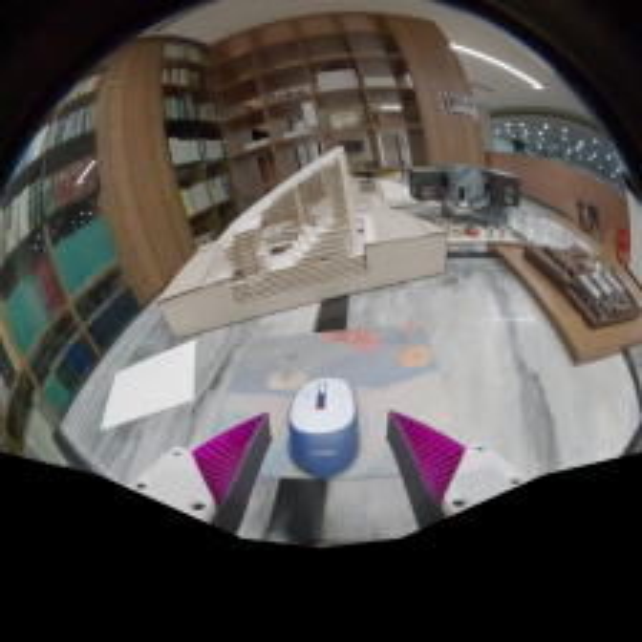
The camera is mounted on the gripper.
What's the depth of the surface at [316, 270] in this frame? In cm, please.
41.1 cm

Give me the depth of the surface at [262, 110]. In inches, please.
79.6 in

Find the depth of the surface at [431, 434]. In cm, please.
11.6 cm

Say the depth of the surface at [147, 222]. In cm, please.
125.2 cm

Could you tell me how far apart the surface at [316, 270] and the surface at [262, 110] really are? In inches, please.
114.3 in

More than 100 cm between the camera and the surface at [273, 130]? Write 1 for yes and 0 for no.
1

